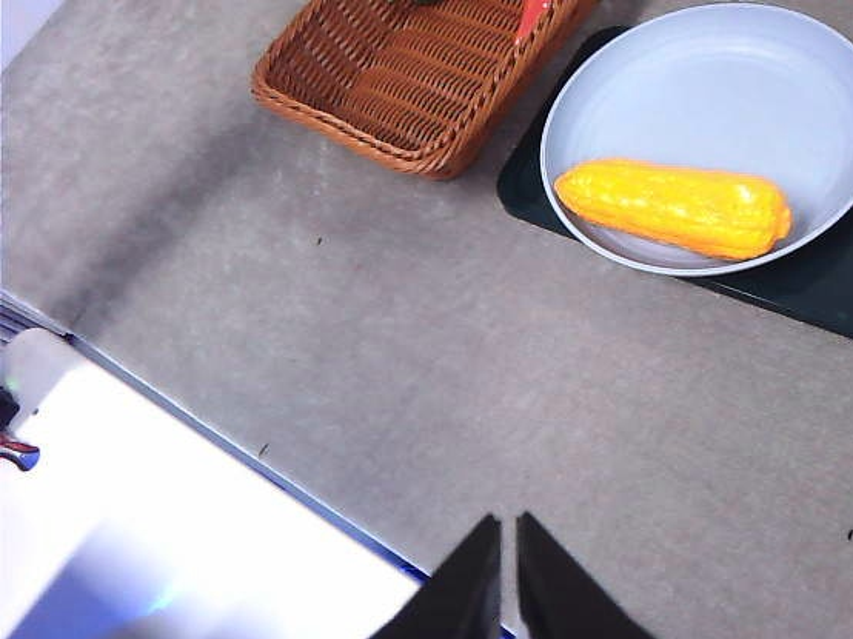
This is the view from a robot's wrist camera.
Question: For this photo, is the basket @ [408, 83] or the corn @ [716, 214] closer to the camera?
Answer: corn

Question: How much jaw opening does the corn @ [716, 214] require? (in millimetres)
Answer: 42

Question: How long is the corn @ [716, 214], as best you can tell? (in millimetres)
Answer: 133

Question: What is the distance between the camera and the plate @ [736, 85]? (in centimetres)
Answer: 44.9

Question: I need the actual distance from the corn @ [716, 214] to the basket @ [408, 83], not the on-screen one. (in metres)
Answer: 0.288

